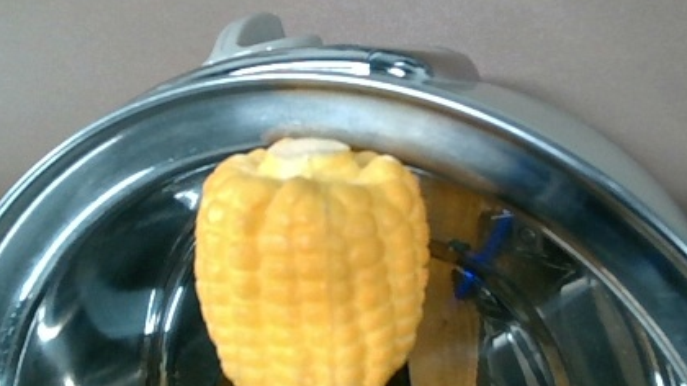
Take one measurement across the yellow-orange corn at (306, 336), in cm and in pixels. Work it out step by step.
Physical span ≈ 4.2 cm
Edges: (210, 336), (416, 336)
Span in the image = 416 − 210 = 206 px
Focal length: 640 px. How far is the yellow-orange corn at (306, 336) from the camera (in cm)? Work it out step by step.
Distance = focal length × physical span / span in the image = 640 × 4.2 / 206 = 13.0 cm
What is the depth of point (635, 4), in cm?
24.2
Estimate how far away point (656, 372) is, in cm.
15.8
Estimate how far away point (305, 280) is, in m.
0.121
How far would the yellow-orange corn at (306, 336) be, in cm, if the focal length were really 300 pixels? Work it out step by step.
Distance = focal length × physical span / span in the image = 300 × 4.2 / 206 = 6.1 cm
